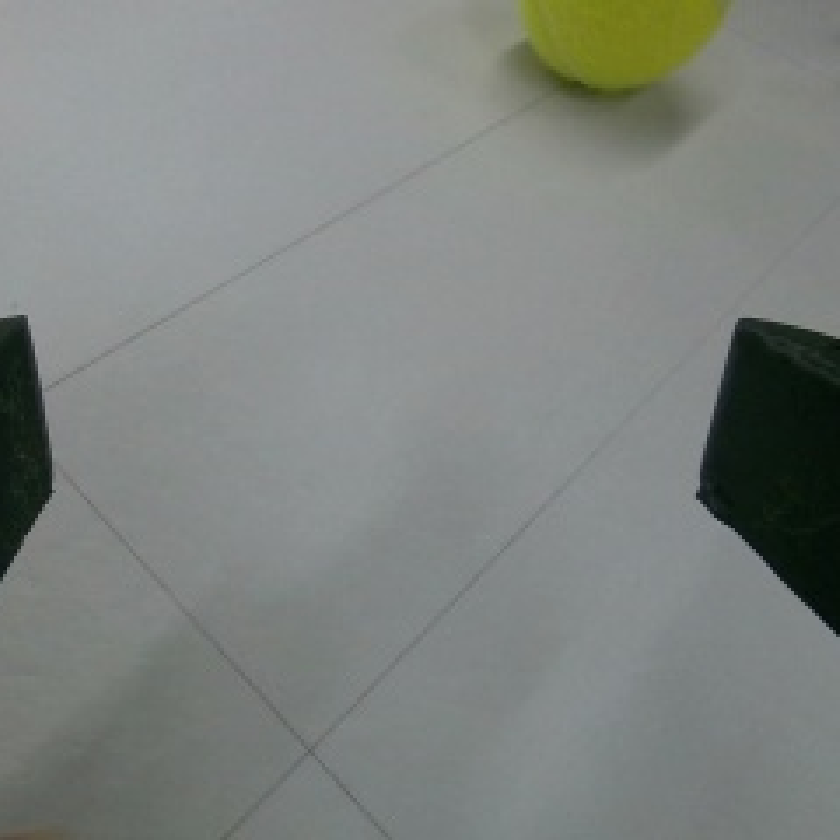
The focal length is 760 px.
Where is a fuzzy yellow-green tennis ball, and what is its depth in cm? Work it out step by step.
Position in the image: (614, 43)
Opposite edges: (533, 45), (705, 45)
Span in the image = 705 − 533 = 172 px
Physical span ≈ 5.1 cm
Depth = focal length × physical span / span in the image = 760 × 5.1 / 172 = 22.5 cm
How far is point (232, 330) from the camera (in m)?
0.175
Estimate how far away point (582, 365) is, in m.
0.183
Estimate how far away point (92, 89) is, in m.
0.223
